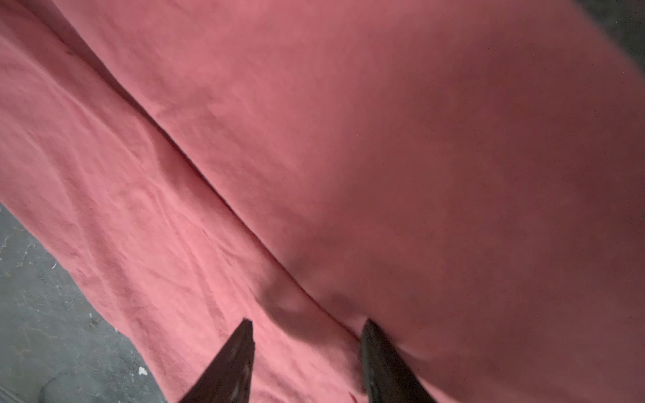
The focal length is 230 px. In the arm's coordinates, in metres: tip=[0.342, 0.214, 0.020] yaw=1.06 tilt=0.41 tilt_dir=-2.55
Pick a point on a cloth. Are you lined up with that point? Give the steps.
Cloth: at (307, 167)
Spot straight below the gripper: (308, 326)
Gap right in the image ≈ -0.002 m
Gap up in the image ≈ 0.063 m
Image right, in the arm's axes = (cos(yaw), sin(yaw)) = (cos(1.06), sin(1.06)) = (0.489, 0.872)
Image up, in the arm's axes = (-sin(yaw), cos(yaw)) = (-0.872, 0.489)
Move = gap right × image right + gap up × image up = -0.002 × (0.489, 0.872) + 0.063 × (-0.872, 0.489) = (-0.056, 0.029) m
New position = tip + move = (0.342, 0.214) + (-0.056, 0.029) = (0.286, 0.243) m
Length of the move = √((-0.056)² + 0.029²) = 0.063 m
Lined up (within 0.02 m)? 0.063 ≥ 0.02, so no
